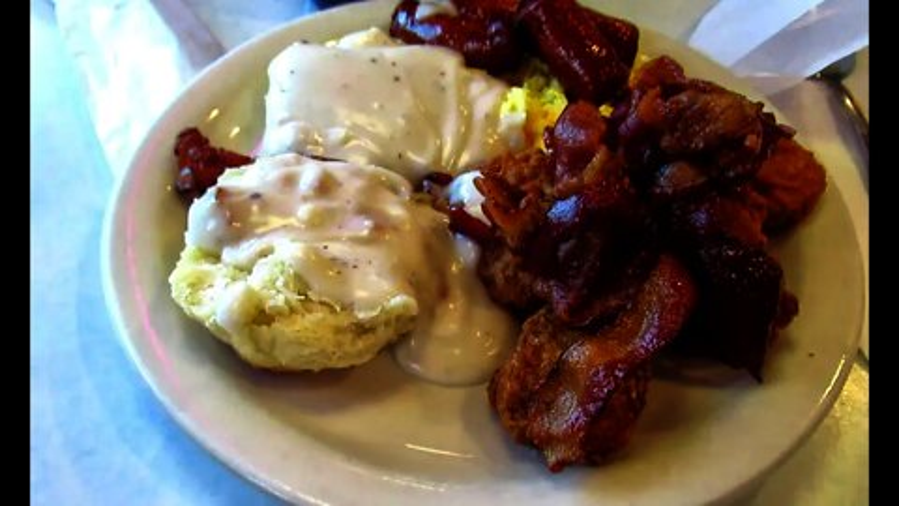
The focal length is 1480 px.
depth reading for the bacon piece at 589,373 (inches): 17.0
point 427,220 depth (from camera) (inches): 19.4
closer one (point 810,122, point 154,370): point 154,370
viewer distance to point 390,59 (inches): 21.2
